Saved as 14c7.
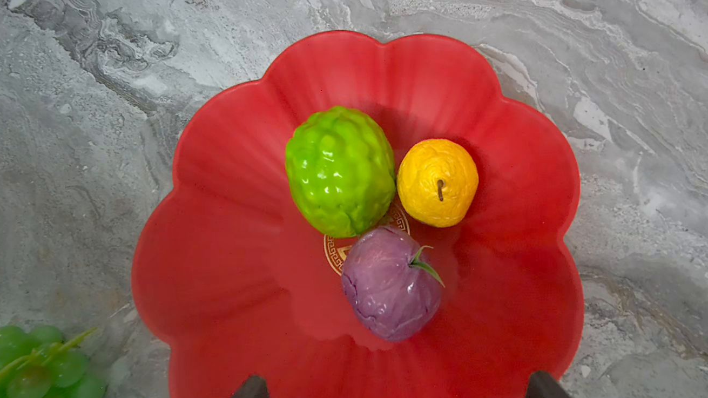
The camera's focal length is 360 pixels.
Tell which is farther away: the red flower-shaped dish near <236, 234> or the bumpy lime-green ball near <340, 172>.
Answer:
The red flower-shaped dish.
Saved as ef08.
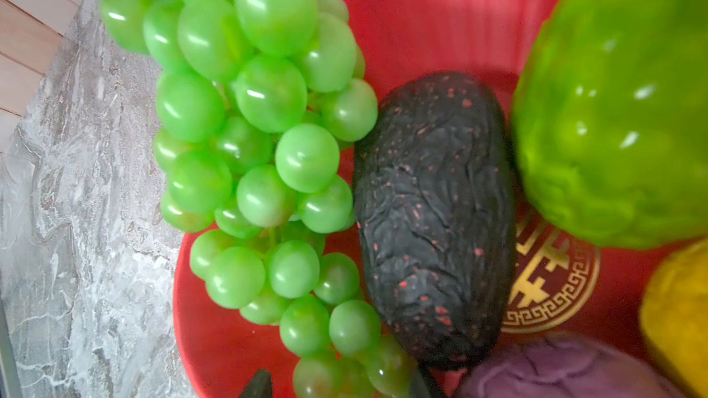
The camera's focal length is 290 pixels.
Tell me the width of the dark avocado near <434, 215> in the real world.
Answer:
4.4 centimetres.
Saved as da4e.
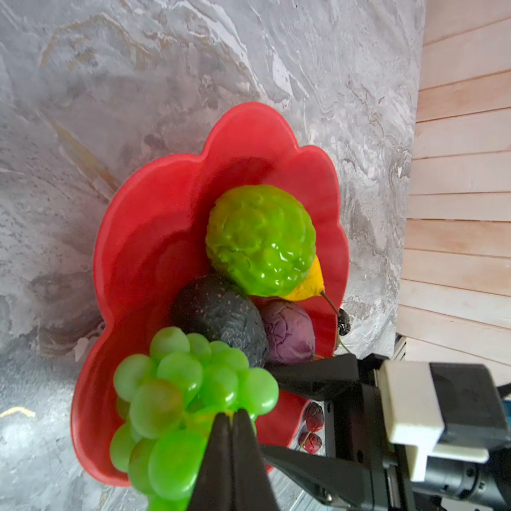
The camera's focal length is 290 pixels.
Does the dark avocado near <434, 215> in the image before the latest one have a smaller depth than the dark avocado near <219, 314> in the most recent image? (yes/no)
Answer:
Yes.
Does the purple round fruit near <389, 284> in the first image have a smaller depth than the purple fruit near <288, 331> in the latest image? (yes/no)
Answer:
Yes.
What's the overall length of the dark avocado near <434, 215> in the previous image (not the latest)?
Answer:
8.6 centimetres.
